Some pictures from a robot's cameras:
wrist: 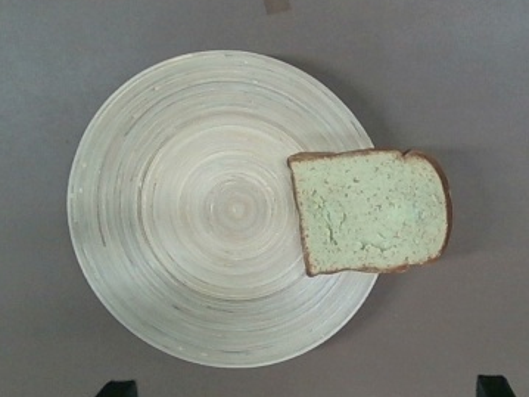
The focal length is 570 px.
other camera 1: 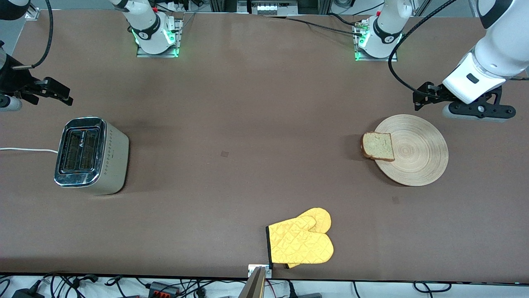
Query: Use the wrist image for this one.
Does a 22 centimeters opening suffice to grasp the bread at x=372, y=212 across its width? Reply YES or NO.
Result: YES.
